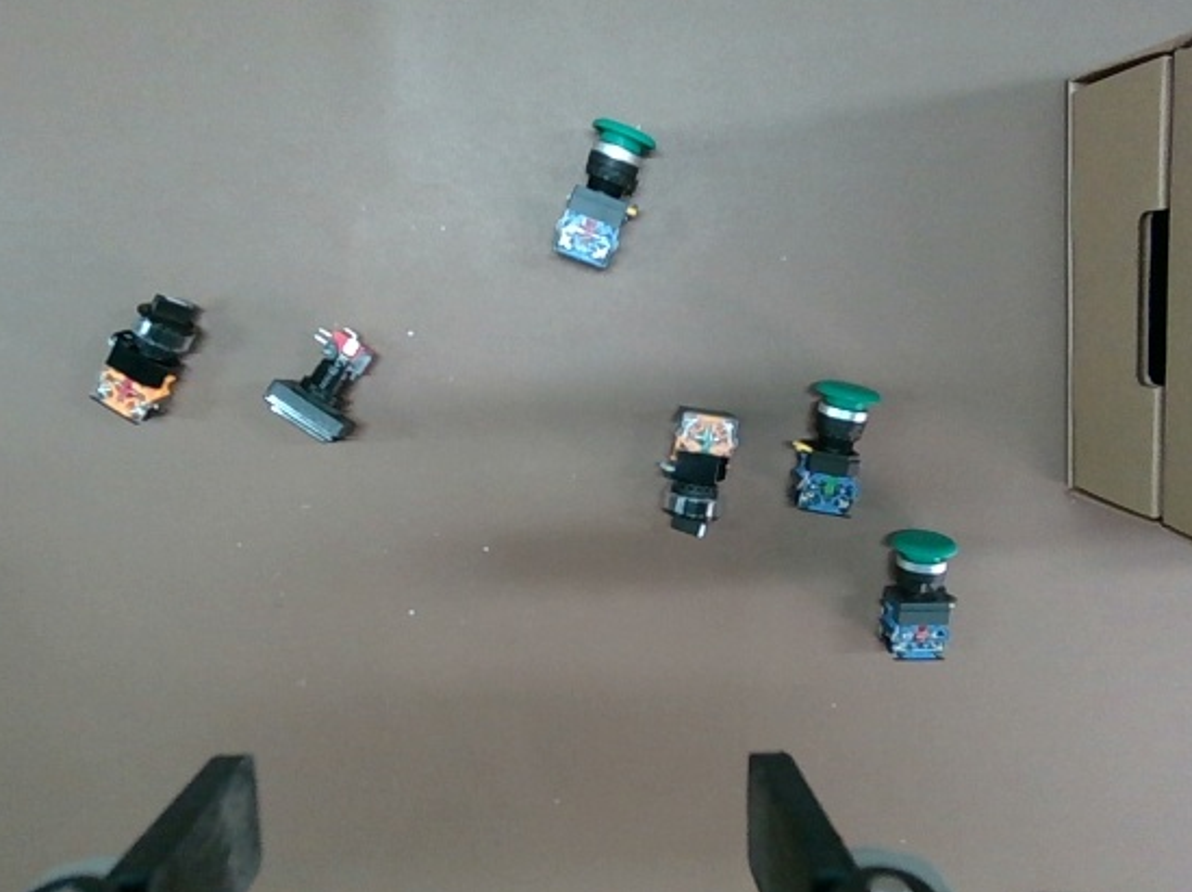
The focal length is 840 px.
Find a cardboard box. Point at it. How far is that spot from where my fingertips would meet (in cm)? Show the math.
Where the fingertips would meet: pixel (499, 780), depth: about 16.4 cm
Cardboard box: pixel (1154, 157), depth: about 41.0 cm
Forward = object depth - fingertip depth = 41.0 - 16.4 = 24.6 cm
Right of the fingertips: about 30.6 cm
Down from the fingertips: about -21.6 cm
Straight-line distance = sqrt(forward^2 + right^2 + down^2) = sqrt(24.6^2 + 30.6^2 + (-21.6)^2) = 44.8 cm
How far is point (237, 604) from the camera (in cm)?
56.2
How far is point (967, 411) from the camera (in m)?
0.52
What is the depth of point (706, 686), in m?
0.56
